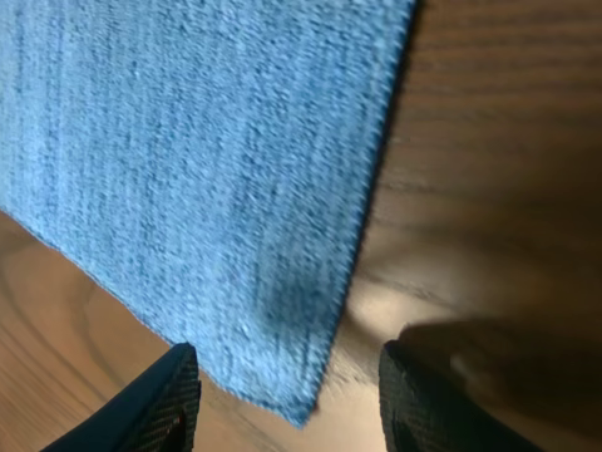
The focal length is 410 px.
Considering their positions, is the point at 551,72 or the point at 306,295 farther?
the point at 306,295

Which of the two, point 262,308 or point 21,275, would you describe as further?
point 21,275

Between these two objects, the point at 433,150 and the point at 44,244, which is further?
the point at 44,244

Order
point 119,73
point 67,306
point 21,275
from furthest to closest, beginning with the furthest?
point 21,275 > point 67,306 > point 119,73

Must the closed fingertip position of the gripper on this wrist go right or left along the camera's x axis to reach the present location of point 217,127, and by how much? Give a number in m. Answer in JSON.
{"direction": "left", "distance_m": 0.021}

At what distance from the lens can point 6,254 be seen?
8.88 inches

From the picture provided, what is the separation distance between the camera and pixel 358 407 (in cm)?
10.6

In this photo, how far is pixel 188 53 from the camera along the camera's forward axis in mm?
120

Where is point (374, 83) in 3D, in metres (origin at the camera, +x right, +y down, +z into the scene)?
(0.016, -0.031, 0.090)

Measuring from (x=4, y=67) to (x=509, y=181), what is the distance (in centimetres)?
22.8

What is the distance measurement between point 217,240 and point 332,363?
4.9 centimetres

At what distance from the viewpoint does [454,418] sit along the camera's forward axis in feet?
0.20

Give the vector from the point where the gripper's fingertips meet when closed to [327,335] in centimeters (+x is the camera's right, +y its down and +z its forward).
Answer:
(1.1, -0.6, 1.2)

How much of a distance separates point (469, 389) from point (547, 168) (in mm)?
48

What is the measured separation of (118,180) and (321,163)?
0.09 metres

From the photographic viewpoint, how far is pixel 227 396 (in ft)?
0.44

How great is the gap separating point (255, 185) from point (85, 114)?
3.53 inches

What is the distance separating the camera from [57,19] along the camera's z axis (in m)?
0.16

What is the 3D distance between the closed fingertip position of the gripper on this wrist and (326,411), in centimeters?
2.6

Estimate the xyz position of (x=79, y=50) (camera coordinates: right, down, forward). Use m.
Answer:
(-0.085, -0.067, 0.152)

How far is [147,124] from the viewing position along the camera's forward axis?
0.443 feet

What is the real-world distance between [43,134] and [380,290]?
6.56 inches

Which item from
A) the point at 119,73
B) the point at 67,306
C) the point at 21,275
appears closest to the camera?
the point at 119,73

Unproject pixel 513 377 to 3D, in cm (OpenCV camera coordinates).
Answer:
(4.3, 3.0, 8.3)

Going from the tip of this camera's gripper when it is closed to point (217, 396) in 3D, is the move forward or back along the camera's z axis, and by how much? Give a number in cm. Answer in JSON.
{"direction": "forward", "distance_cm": 4.2}

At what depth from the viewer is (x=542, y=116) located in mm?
74

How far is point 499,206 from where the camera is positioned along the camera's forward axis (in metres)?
0.08
